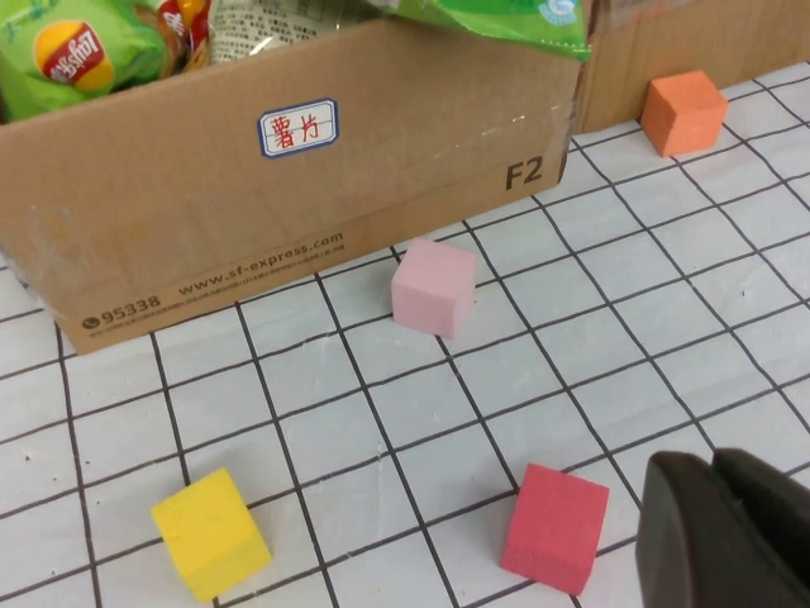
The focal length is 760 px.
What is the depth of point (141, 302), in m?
0.406
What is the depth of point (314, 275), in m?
0.453
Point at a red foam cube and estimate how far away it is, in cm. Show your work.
Location: (554, 527)
Edges: (540, 581), (572, 474)
Size in the image = √((572 - 540)² + (581 - 474)²) = 112 px
Physical size ≈ 4.8 cm
Depth = focal length × physical size / size in the image = 760 × 4.8 / 112 = 32.6 cm
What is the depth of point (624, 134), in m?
0.518
